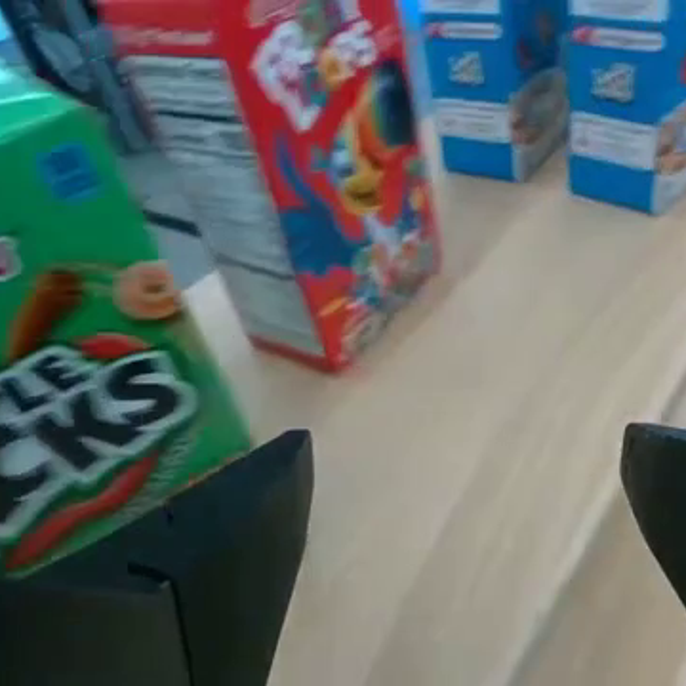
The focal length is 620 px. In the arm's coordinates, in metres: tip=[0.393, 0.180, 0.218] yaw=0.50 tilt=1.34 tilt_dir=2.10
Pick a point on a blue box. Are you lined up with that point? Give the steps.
Blue box: at (658, 50)
Where the gripper would land if lowered vertically: (490, 638)
Offset right in the picture ~ 0.082 m
Offset up in the picture ~ 0.152 m
Picture right, in the arm's axes = (cos(yaw), sin(yaw)) = (cos(0.50), sin(0.50)) = (0.878, 0.479)
Picture up, in the arm's axes = (-sin(yaw), cos(yaw)) = (-0.479, 0.878)
Move = offset right * picture right + offset up * picture up = 0.082 * (0.878, 0.479) + 0.152 * (-0.479, 0.878) = (-0.001, 0.173) m
Target = tip + move = (0.393, 0.180) + (-0.001, 0.173) = (0.392, 0.353) m
Length of the move = sqrt((-0.001)**2 + 0.173**2) = 0.173 m
Lined up (within 0.02 m)? 0.173 >= 0.02, so no
